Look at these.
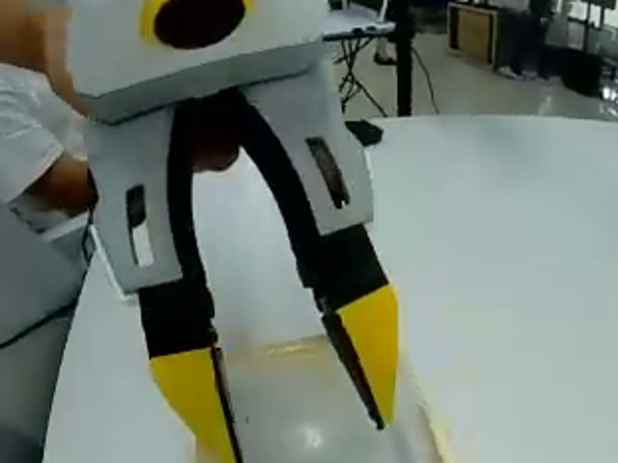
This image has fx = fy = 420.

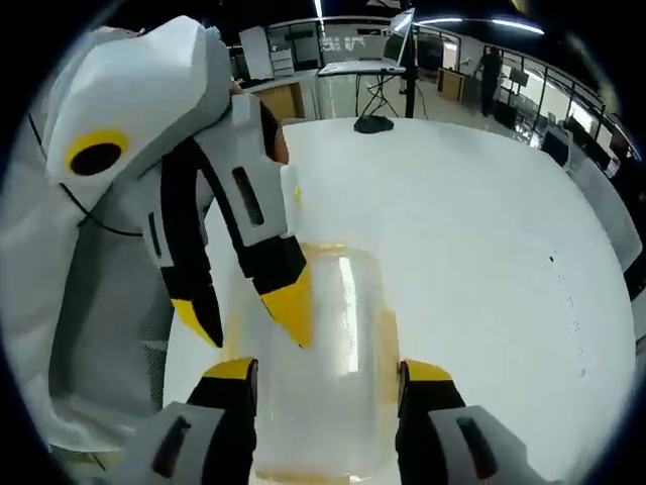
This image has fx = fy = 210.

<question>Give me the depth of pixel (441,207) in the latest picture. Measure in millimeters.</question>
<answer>281 mm</answer>
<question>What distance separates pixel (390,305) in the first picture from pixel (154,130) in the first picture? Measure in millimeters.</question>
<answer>99 mm</answer>
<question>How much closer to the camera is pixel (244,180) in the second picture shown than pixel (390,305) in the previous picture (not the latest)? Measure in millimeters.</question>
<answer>54 mm</answer>
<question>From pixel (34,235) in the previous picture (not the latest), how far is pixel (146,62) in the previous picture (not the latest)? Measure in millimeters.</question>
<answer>378 mm</answer>
